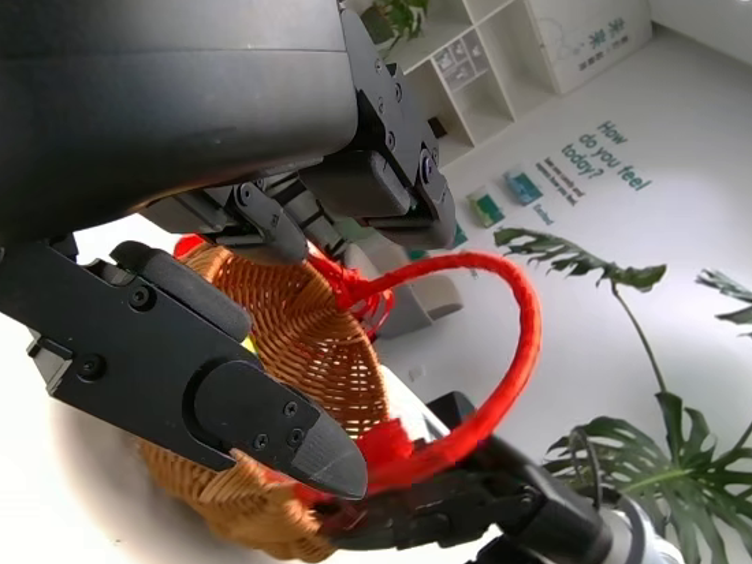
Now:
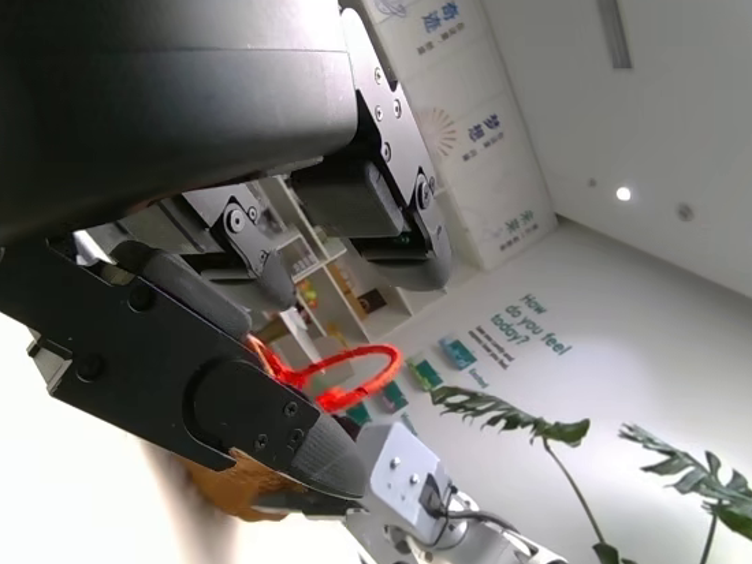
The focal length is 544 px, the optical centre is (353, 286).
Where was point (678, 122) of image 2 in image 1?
out of view
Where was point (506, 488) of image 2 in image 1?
[564, 325]
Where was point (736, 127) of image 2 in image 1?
out of view
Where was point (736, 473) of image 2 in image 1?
out of view
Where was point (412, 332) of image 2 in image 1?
[474, 165]
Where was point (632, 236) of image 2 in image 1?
[745, 49]
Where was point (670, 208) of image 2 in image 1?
out of view
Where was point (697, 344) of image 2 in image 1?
out of view
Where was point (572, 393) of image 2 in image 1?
[645, 232]
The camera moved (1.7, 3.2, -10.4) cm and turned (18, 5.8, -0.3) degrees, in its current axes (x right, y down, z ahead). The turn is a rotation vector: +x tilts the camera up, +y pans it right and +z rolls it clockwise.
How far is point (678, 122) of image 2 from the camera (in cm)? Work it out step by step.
Same point in image 1: out of view, so can't triangulate
Depth ~ 256.8 cm
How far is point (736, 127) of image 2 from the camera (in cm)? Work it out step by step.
Same point in image 1: out of view, so can't triangulate
Depth ~ 228.1 cm
